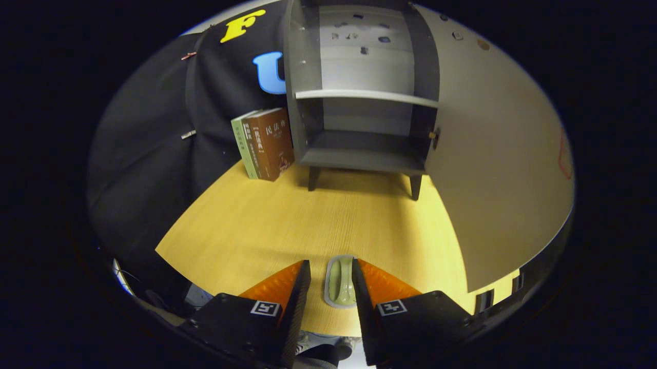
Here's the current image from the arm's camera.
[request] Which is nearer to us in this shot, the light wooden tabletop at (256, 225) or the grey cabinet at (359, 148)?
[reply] light wooden tabletop
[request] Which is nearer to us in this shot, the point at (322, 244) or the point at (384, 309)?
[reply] point at (384, 309)
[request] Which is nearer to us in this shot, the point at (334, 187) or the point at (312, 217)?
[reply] point at (312, 217)
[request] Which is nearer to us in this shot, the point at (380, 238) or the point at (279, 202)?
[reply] point at (380, 238)
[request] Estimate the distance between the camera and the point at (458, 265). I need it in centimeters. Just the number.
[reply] 25.1
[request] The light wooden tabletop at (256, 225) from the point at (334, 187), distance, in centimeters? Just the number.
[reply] 24.0
